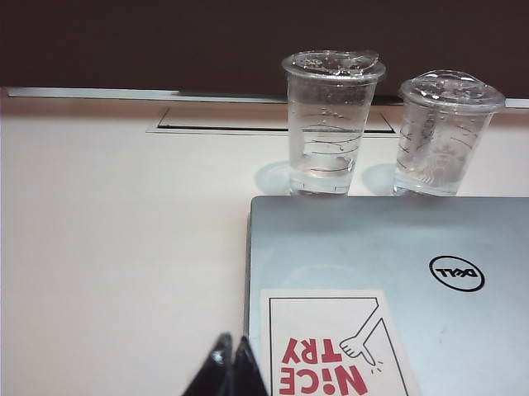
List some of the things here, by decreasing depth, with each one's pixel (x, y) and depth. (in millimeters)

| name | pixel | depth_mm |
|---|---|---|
| clear plastic cup | [447, 113] | 340 |
| clear plastic cup | [330, 93] | 328 |
| silver dell laptop | [452, 274] | 295 |

